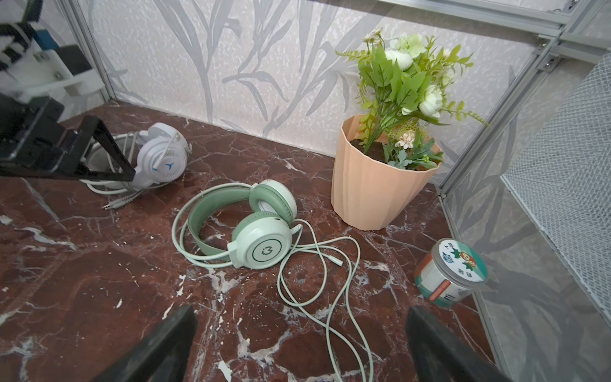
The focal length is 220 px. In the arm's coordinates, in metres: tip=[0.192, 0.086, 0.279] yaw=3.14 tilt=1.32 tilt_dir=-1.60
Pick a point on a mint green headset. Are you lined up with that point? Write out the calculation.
Mint green headset: at (262, 236)
Where the gripper would land if lowered vertically: below the picture
Offset right in the picture ~ -0.036 m
Offset up in the picture ~ 0.174 m
Picture right, in the arm's axes = (cos(yaw), sin(yaw)) = (cos(3.14), sin(3.14)) = (-1.000, 0.002)
Picture up, in the arm's axes = (-sin(yaw), cos(yaw)) = (-0.002, -1.000)
Move = offset right * picture right + offset up * picture up = -0.036 * (-1.000, 0.002) + 0.174 * (-0.002, -1.000) = (0.036, -0.174) m
Goal = tip + move = (0.192, 0.086) + (0.036, -0.174) = (0.228, -0.088) m
Length of the move = sqrt(0.036**2 + (-0.174)**2) = 0.178 m
Lined up (within 0.02 m)? 0.178 >= 0.02, so no
